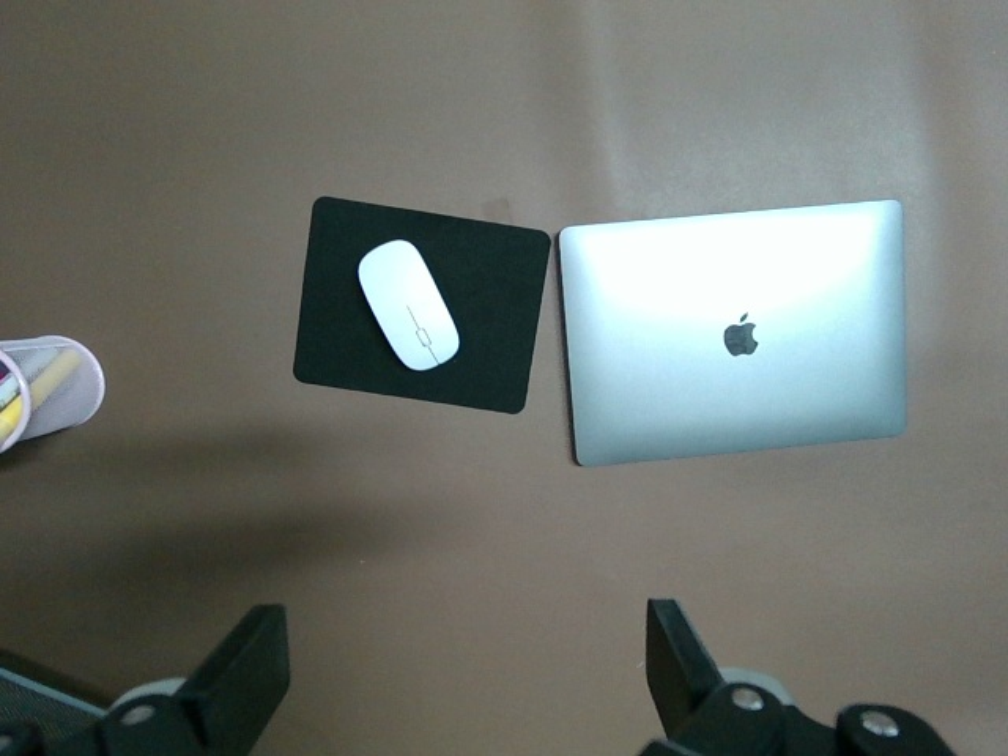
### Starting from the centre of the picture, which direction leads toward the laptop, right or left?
right

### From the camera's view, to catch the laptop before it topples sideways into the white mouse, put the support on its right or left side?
left

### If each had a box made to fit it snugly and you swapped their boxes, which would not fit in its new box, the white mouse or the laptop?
the laptop

